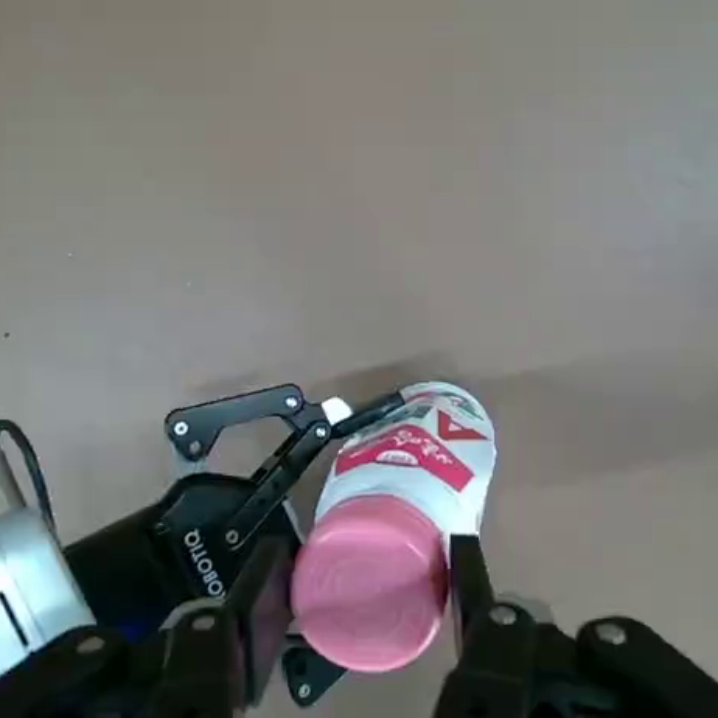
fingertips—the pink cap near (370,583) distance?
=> 1.4 cm
